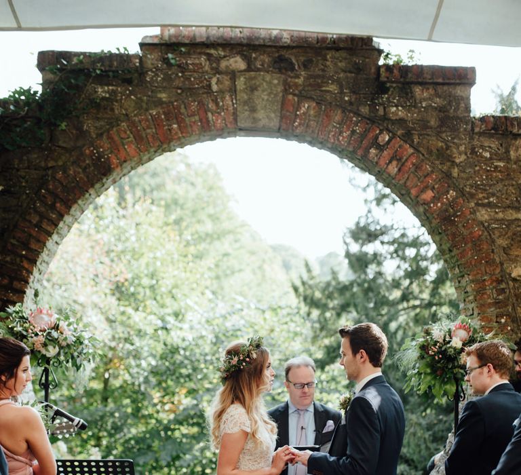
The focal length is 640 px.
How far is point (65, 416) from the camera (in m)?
3.85
